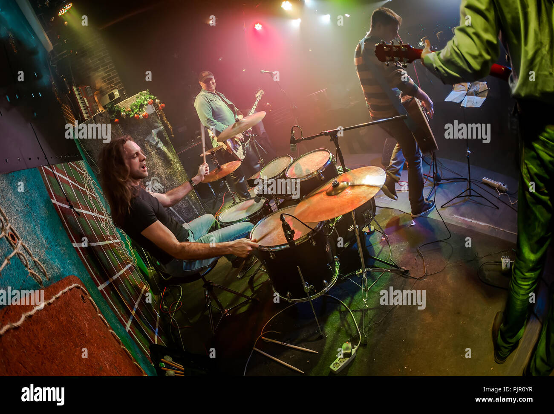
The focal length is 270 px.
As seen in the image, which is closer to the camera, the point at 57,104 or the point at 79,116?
the point at 57,104

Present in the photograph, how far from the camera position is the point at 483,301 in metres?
2.39

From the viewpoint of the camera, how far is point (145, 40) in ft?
27.7

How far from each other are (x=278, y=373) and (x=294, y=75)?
11.1 meters

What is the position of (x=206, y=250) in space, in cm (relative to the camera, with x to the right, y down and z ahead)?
(-64, 40, 243)

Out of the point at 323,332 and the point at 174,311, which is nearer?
the point at 323,332

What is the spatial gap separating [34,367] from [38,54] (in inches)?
129

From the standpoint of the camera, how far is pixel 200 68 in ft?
30.3

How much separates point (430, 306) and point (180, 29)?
10216mm

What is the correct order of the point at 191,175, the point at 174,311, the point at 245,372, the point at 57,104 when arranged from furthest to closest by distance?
the point at 191,175 → the point at 174,311 → the point at 57,104 → the point at 245,372

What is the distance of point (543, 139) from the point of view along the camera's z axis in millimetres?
1507

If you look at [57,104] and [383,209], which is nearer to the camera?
[57,104]

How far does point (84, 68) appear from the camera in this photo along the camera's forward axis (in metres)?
8.56

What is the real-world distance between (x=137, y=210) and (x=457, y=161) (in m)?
5.17

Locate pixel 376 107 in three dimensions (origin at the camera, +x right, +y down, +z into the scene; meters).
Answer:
(1.40, -1.40, 3.81)

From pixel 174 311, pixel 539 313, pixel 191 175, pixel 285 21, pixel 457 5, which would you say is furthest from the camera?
pixel 285 21

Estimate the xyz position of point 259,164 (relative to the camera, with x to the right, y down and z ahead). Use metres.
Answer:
(-0.42, -1.04, 6.60)

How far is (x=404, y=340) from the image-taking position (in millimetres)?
2342

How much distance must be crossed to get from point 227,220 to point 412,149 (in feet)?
8.62

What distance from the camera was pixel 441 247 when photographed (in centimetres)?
316

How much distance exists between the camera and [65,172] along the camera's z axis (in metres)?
2.75

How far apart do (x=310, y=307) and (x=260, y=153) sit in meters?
5.61

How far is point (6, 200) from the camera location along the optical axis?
1.52 m
